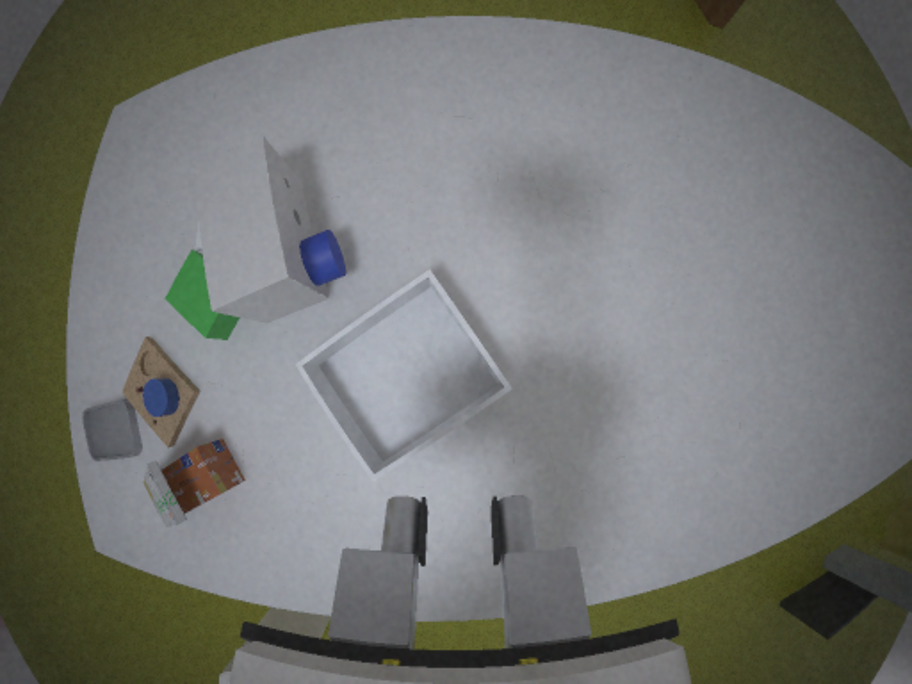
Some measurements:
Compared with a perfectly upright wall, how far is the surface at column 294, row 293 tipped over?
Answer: 0 deg
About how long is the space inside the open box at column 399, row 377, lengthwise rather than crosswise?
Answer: 11.1 cm
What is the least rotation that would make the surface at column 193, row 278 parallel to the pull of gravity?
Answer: 90 deg
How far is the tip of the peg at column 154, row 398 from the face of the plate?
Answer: 1.8 cm
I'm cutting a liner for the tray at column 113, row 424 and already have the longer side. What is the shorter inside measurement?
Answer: 5.5 cm
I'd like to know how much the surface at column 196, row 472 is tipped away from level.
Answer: 1 deg
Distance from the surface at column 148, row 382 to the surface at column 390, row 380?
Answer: 23.3 cm
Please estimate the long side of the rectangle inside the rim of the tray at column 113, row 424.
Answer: 9.4 cm
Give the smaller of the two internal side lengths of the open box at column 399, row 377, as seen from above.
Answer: 9.3 cm
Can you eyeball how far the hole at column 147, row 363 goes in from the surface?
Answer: 0.6 cm
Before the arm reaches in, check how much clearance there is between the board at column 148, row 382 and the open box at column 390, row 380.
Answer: 12.4 cm
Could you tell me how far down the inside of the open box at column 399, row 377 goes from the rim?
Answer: 3.5 cm
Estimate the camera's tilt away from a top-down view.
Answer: 3 deg
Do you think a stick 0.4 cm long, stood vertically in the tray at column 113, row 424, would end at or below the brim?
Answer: yep
